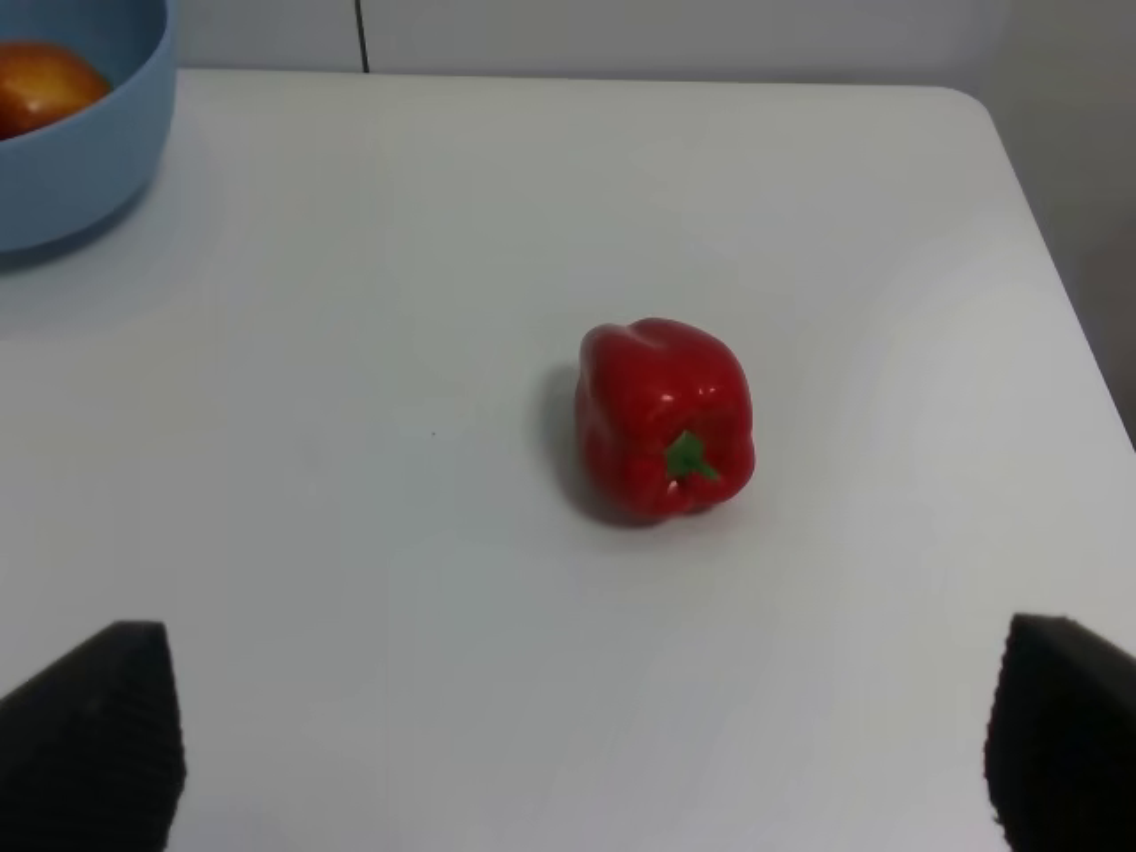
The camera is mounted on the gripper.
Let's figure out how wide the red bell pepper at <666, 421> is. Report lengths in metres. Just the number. 0.073
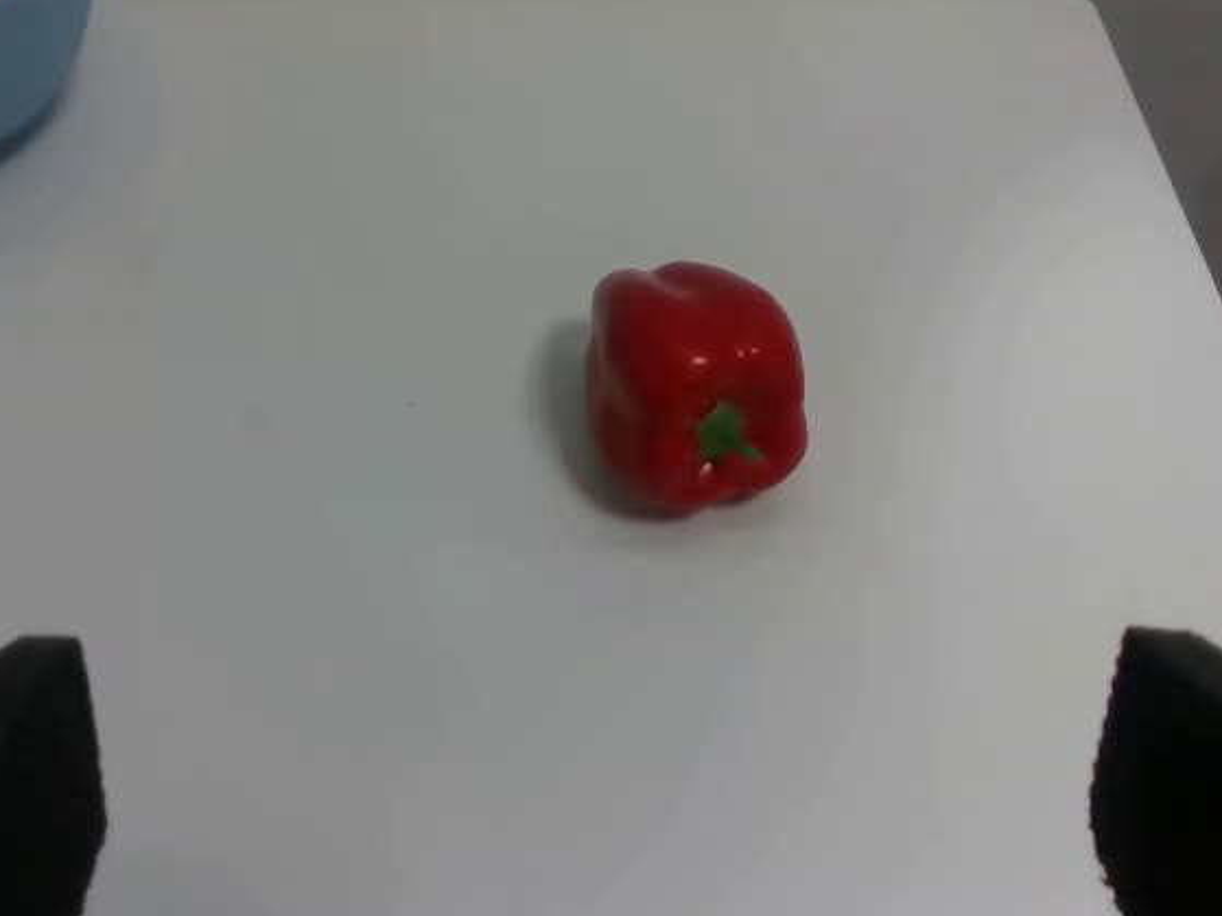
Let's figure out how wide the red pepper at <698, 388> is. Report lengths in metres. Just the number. 0.072
